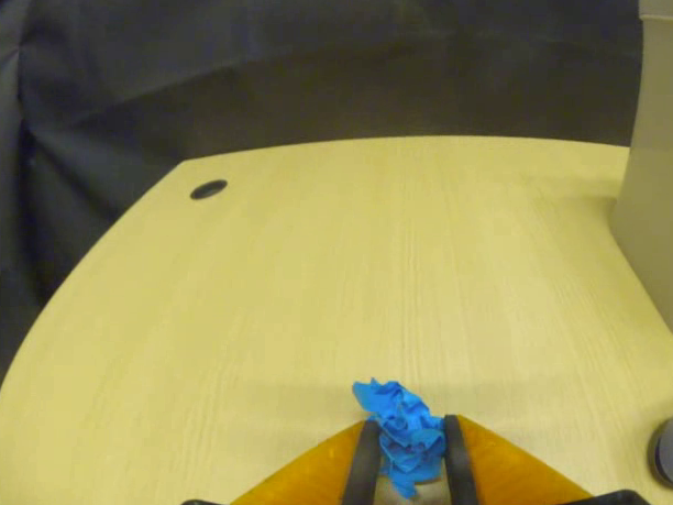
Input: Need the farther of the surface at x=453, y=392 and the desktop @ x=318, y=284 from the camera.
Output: The desktop @ x=318, y=284, I'd say.
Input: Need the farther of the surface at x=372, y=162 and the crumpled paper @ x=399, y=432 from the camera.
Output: The surface at x=372, y=162, I'd say.
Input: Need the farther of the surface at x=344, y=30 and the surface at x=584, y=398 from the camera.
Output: The surface at x=344, y=30, I'd say.
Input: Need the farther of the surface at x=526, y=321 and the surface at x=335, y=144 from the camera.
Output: The surface at x=335, y=144, I'd say.
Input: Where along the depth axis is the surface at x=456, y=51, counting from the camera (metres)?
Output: I'd say 0.407 m.
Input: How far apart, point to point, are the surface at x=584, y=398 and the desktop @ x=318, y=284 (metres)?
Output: Looks like 0.206 m.
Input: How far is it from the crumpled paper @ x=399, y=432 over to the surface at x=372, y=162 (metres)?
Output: Around 0.398 m, point to point.
